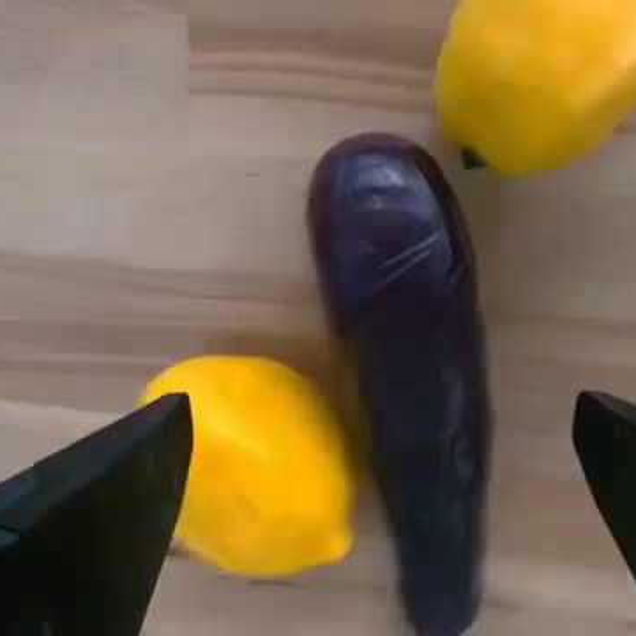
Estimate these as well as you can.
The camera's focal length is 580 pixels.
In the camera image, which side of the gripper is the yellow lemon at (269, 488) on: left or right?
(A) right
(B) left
B
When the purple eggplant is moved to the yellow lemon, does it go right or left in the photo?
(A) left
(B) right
A
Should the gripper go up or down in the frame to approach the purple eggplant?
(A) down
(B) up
B
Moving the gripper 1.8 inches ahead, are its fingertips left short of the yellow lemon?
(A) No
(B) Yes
A
